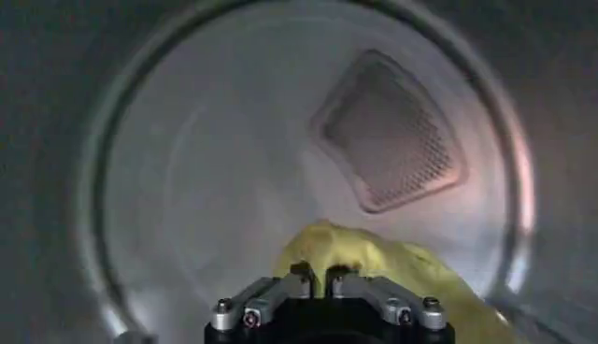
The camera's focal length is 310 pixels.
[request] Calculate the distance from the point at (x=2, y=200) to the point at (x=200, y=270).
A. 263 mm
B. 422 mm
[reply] A
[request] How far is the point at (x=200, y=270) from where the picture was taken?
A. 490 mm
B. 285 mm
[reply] A
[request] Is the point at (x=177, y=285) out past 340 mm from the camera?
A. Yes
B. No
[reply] A
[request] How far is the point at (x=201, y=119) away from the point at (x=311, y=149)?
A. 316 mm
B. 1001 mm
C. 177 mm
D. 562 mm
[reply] C
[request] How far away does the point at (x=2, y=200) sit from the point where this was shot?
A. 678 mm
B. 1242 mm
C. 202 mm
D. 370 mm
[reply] D
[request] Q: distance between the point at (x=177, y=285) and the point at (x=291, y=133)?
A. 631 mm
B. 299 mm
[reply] B
